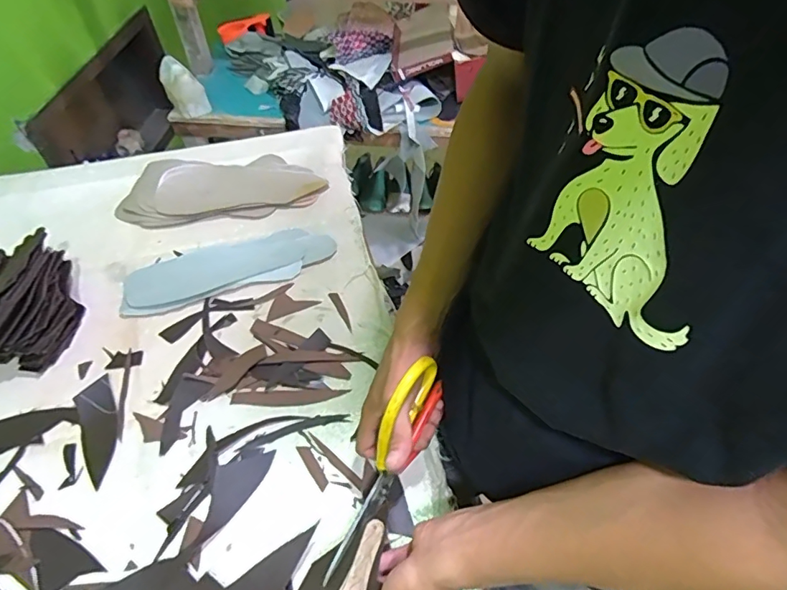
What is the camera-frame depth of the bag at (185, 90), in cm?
116.6
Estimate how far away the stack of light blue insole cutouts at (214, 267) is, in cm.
74.4
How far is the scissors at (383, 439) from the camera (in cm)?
45.9
